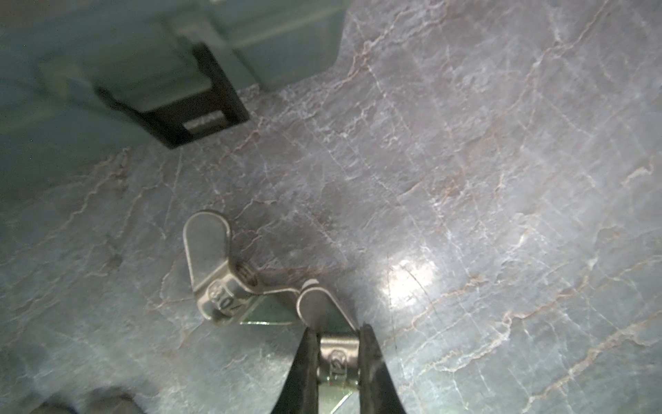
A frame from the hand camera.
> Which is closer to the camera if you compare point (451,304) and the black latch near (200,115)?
the black latch near (200,115)
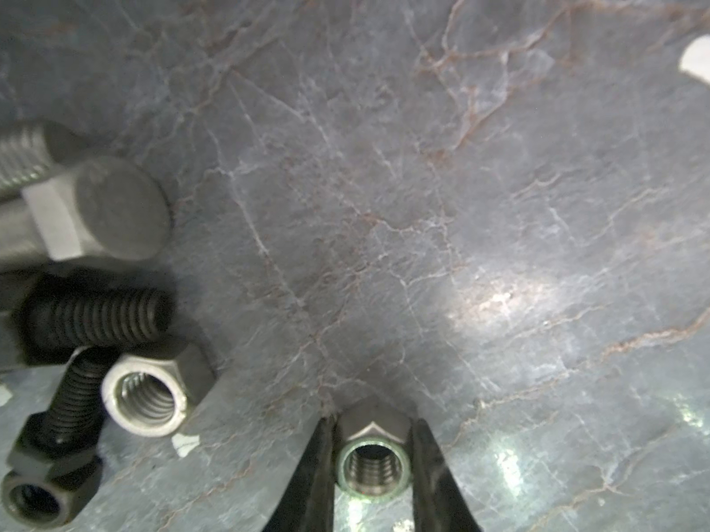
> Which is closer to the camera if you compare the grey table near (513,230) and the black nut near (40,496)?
the grey table
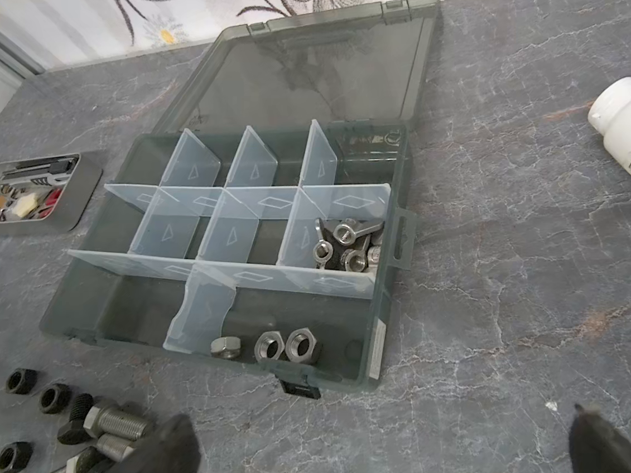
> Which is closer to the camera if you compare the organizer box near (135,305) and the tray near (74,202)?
the organizer box
